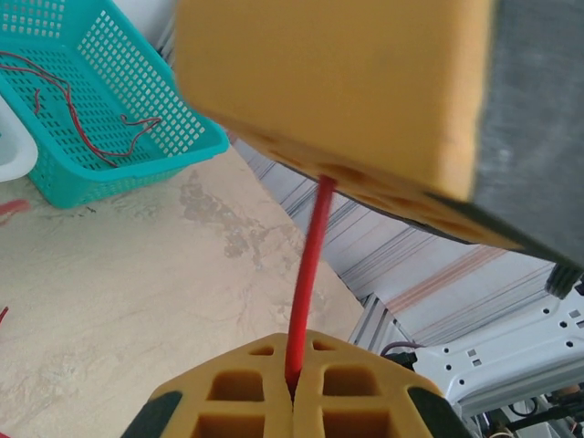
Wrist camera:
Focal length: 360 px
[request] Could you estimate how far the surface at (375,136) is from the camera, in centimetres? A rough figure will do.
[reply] Approximately 4 centimetres
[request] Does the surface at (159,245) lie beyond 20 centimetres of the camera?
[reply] Yes
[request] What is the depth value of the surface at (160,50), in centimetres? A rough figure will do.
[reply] Approximately 83 centimetres
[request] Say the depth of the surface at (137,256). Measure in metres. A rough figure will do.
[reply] Approximately 0.44 metres
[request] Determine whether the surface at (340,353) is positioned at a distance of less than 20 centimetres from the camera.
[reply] Yes
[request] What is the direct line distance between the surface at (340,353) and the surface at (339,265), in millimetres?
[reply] Approximately 725 millimetres
